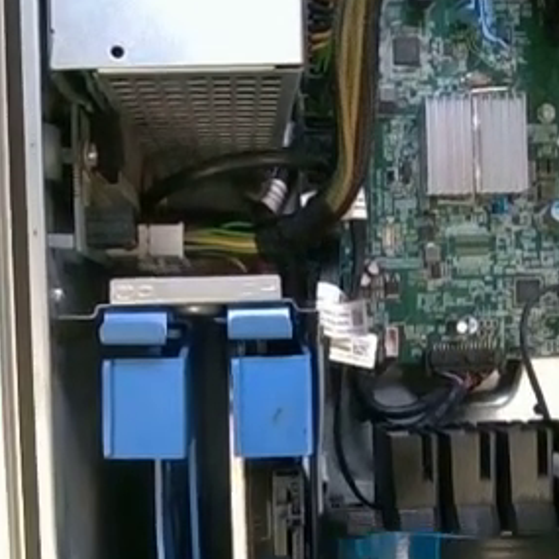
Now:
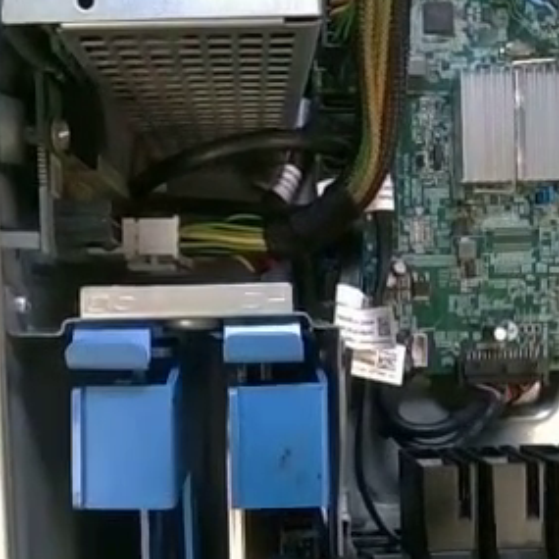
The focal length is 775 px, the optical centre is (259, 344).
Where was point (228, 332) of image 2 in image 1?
[231, 314]
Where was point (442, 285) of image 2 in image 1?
[411, 285]
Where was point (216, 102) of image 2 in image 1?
[216, 128]
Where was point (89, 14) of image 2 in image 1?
[120, 62]
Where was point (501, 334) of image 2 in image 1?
[463, 328]
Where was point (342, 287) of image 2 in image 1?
[322, 284]
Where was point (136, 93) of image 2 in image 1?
[149, 120]
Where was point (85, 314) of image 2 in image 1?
[113, 301]
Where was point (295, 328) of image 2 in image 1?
[284, 311]
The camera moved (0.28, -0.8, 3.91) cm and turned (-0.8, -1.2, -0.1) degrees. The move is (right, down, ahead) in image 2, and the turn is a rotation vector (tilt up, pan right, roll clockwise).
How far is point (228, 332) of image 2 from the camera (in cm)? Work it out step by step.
Same point in image 1: (231, 314)
Lens distortion: small
Without the rotation = (231, 314) rotated by (0.8, 1.2, 0.1) degrees = (247, 303)
Disparity in y = 303 - 332 = -29 px
Pixels from centre = 303 - 344 = -41 px
Depth = (focal length * move down - pixels from centre * move ahead) / disparity = (775 * (-0.8) - (-41) * 3.91) / (-29) = (-620 - (-160.31)) / (-29) = -459.69 / (-29) = 15.9 cm
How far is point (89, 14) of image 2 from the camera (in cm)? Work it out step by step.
Same point in image 1: (120, 62)
Lens distortion: small
Without the rotation = (120, 62) rotated by (0.8, 1.2, 0.1) degrees = (137, 50)
Disparity in x = 137 - 89 = 48 px
Pixels from centre = 137 - 259 = -122 px
Depth = (focal length * move right - pixels from centre * move ahead) / disparity = (775 * 0.28 - (-122) * 3.91) / 48 = (217 - (-477.02)) / 48 = 694.02 / 48 = 14.5 cm
